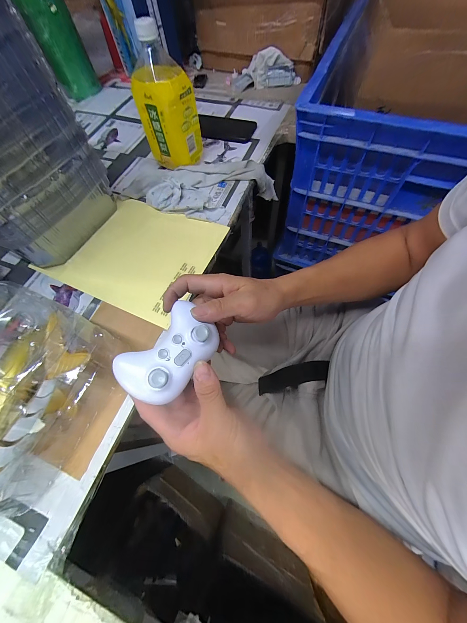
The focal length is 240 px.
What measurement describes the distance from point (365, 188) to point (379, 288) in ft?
0.928

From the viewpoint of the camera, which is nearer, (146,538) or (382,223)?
(382,223)

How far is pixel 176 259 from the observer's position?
39.6 cm

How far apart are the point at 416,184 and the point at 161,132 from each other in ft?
1.595

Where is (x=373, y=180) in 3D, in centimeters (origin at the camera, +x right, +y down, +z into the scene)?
(28.5, -26.7, 47.7)

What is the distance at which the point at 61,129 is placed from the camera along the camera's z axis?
1.030 feet

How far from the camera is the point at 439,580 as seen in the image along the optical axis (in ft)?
0.761

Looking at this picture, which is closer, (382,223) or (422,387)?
(422,387)

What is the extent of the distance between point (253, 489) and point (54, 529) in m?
0.207

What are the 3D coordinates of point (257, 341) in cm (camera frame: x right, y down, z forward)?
(4.2, 5.3, 42.0)

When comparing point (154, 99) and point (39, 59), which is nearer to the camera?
point (39, 59)

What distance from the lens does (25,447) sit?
0.751 feet

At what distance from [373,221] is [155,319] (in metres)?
0.540

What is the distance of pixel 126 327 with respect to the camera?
0.343 m

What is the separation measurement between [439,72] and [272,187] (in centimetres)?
29.9

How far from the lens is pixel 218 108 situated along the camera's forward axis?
2.018 feet

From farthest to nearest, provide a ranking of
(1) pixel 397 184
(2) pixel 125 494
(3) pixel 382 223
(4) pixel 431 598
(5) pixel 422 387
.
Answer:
(2) pixel 125 494
(3) pixel 382 223
(1) pixel 397 184
(4) pixel 431 598
(5) pixel 422 387

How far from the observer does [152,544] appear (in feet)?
2.040

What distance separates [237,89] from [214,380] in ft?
2.576

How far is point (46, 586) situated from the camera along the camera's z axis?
22.3 cm

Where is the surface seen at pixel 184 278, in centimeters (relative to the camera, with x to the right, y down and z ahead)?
(-5.8, -3.9, 27.6)

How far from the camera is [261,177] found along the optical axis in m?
0.477

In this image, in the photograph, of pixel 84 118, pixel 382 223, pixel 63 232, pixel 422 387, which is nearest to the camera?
pixel 422 387
